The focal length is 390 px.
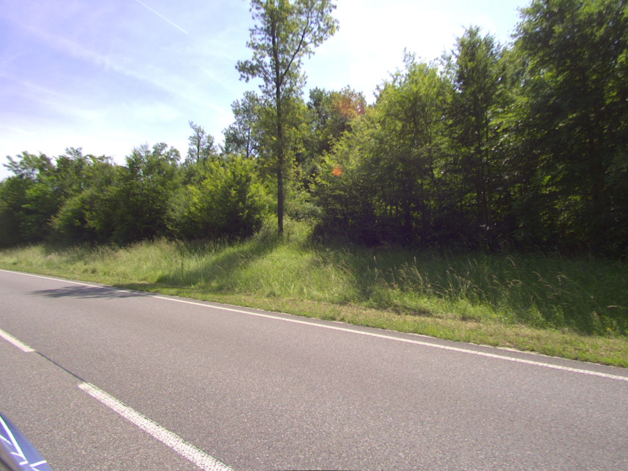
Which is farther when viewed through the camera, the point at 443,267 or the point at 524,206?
the point at 524,206

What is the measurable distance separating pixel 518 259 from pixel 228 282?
885 cm

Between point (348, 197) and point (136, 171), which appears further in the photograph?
point (136, 171)

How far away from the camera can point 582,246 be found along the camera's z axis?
11187mm

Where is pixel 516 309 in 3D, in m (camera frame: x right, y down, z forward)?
(4.49, 1.58, 8.63)

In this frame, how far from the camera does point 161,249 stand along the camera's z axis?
2289 centimetres

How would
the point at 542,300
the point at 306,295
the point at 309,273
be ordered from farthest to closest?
the point at 309,273 → the point at 306,295 → the point at 542,300

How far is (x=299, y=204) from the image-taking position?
22.1 meters

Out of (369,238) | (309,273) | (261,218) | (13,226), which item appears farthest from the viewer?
(13,226)

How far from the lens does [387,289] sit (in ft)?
31.0

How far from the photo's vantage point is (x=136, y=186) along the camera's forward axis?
27.8 m

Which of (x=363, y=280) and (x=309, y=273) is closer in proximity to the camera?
(x=363, y=280)

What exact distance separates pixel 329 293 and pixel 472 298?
3.95 meters

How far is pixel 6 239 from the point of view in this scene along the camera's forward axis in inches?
2048

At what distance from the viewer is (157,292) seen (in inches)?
474

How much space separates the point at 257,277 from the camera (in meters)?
13.8

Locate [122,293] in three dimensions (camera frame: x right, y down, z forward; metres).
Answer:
(-6.01, 1.75, 12.34)

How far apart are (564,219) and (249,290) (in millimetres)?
11279

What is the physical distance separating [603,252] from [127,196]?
27085 mm

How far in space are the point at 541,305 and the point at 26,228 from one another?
55578 mm

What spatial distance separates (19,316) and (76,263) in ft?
59.4

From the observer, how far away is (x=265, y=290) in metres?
12.4

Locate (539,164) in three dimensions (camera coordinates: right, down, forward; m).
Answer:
(6.36, -1.96, 11.00)
